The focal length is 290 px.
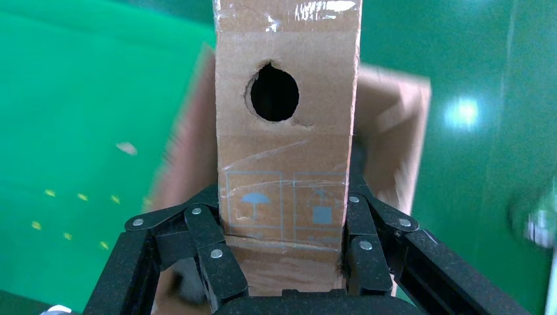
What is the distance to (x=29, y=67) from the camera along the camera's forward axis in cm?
49.1

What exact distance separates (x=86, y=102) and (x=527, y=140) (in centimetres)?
75.8

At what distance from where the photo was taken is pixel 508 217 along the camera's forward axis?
484mm

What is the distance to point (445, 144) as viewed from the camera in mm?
484

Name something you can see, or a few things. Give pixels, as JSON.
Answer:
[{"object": "box", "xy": [286, 151]}]

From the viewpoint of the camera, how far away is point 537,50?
47.9 centimetres

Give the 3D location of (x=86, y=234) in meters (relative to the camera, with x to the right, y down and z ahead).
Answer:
(-0.337, 0.128, 0.493)

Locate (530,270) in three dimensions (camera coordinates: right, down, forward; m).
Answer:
(0.426, 0.188, 0.483)

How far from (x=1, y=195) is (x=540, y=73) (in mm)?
948

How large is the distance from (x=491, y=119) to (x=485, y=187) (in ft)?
0.383

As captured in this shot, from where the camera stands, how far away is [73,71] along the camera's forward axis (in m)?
0.490

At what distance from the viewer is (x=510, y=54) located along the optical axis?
48.0 centimetres

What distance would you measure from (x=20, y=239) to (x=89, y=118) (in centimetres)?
24.4

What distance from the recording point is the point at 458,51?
1.580ft

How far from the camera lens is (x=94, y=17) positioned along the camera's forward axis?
48.9cm
